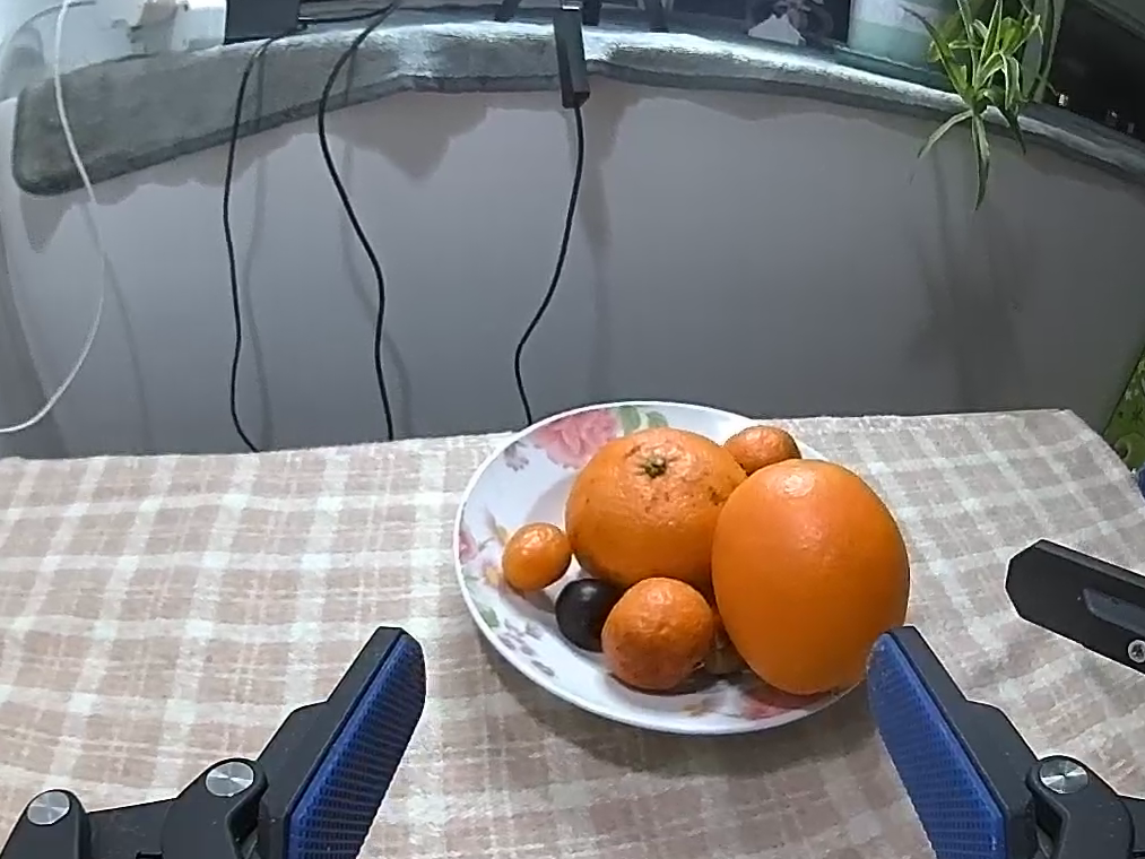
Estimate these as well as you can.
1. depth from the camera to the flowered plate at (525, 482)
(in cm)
29.4 centimetres
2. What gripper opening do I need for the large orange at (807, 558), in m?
0.062 metres
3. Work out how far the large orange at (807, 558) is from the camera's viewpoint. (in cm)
19.8 centimetres
